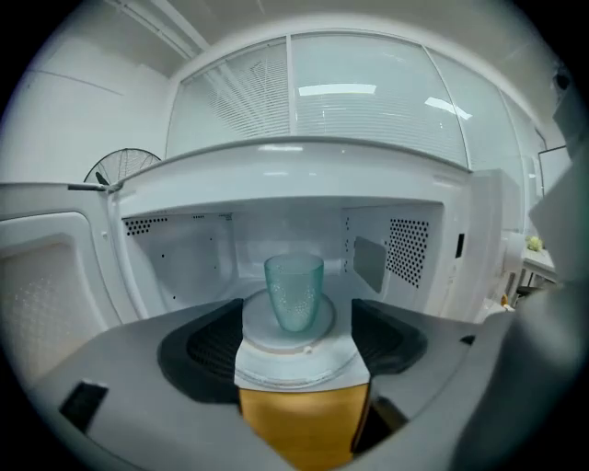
Where in the image do you see the cup, and how far from the camera (in centimeters)?
(294, 293), 15.5cm
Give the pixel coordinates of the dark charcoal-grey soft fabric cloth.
not in frame
